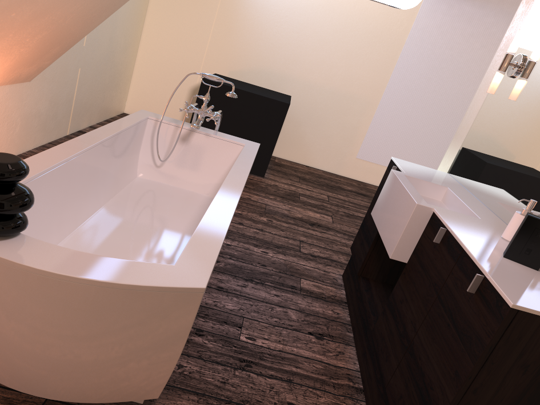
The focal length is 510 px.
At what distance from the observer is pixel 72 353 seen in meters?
1.41

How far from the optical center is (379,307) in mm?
2613

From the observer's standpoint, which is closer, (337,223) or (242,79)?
(337,223)

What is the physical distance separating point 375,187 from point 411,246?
404cm

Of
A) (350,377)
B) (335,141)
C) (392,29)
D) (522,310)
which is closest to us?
(522,310)

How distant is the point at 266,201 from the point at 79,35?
1930mm

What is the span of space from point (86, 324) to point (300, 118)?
4944 millimetres

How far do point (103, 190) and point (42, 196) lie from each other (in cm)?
72

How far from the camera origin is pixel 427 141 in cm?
603

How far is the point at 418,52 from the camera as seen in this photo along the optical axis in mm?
5718

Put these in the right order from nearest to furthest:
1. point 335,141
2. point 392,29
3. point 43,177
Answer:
point 43,177, point 392,29, point 335,141

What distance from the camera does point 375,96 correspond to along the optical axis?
590cm

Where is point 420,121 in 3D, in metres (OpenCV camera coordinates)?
(1.76, -0.94, 5.96)

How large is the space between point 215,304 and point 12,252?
1.43m

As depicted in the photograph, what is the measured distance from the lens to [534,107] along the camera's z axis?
2347mm

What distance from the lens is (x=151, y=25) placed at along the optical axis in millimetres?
5787

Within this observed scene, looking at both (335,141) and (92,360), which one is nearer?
(92,360)

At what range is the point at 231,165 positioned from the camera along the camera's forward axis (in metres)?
3.21

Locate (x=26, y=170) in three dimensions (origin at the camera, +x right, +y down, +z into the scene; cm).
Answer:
(-61, -8, 127)

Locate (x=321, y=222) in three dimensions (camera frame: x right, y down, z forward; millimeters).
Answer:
(438, 171, 4302)

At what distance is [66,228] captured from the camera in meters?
2.18

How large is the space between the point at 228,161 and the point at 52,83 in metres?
1.76

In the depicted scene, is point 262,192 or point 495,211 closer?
point 495,211
